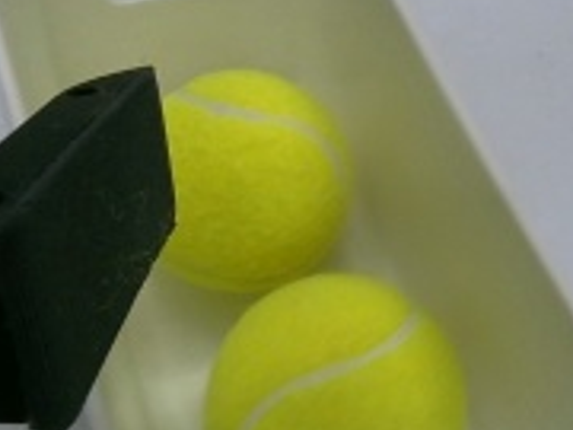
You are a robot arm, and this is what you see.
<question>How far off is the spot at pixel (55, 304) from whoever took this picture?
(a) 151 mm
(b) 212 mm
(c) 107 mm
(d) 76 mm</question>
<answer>(d)</answer>
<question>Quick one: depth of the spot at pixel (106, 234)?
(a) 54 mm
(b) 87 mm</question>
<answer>(b)</answer>
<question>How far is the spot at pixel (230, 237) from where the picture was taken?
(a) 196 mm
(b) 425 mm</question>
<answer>(a)</answer>
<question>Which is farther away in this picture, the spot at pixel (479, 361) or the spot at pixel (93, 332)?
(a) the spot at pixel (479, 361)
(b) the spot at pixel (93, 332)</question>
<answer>(a)</answer>
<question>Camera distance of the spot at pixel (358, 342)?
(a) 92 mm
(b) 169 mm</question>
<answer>(b)</answer>
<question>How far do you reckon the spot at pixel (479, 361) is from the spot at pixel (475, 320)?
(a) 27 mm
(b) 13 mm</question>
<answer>(b)</answer>
